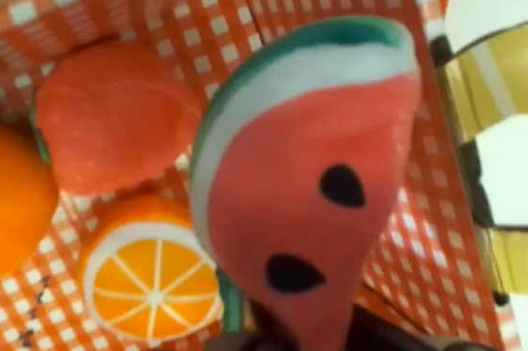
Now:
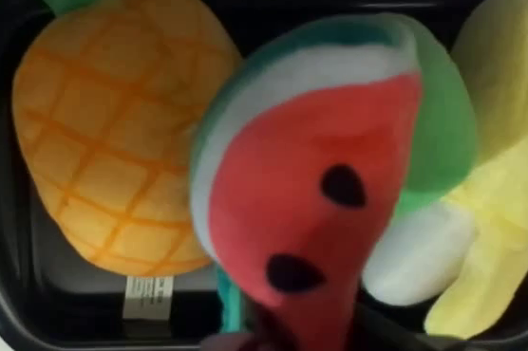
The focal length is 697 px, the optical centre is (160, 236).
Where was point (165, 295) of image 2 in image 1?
out of view
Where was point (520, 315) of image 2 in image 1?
out of view
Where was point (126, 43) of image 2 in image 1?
out of view
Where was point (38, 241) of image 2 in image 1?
out of view
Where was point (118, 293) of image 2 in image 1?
out of view
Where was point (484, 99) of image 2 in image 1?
out of view
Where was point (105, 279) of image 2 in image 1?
out of view
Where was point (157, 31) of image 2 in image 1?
out of view
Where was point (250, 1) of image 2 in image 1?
out of view
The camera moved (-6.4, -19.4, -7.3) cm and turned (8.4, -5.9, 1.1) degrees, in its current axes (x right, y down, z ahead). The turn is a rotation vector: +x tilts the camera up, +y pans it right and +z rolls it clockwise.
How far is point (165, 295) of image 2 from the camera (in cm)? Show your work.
Match in image 1: out of view, so can't triangulate
Depth by eye ≈ 30.5 cm
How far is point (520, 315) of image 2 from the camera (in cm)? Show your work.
Match in image 1: out of view, so can't triangulate
Depth by eye ≈ 28.4 cm
